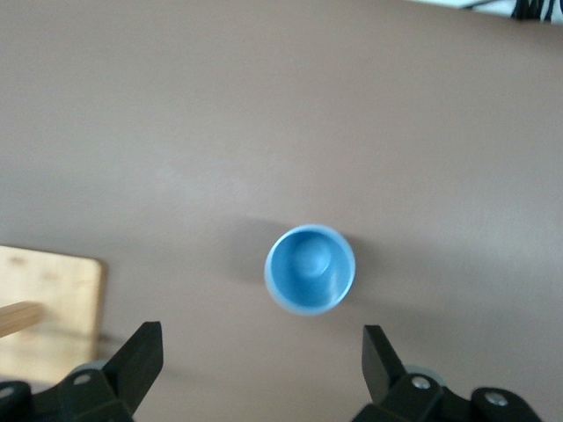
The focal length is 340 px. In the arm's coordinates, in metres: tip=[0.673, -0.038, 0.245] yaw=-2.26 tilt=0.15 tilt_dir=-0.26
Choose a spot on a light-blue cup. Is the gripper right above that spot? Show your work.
Light-blue cup: at (310, 268)
Where the gripper would land: (288, 278)
Gap right in the picture ~ 0.025 m
Gap up in the picture ~ 0.009 m
Picture right, in the arm's axes = (cos(yaw), sin(yaw)) = (cos(-2.26), sin(-2.26)) = (-0.636, -0.772)
Picture up, in the arm's axes = (-sin(yaw), cos(yaw)) = (0.772, -0.636)
Move = gap right * picture right + gap up * picture up = 0.025 * (-0.636, -0.772) + 0.009 * (0.772, -0.636) = (-0.009, -0.025) m
Goal = tip + move = (0.673, -0.038) + (-0.009, -0.025) = (0.664, -0.063) m
Distance to move = sqrt((-0.009)**2 + (-0.025)**2) = 0.027 m
Lined up (within 0.02 m)? 0.027 >= 0.02, so no
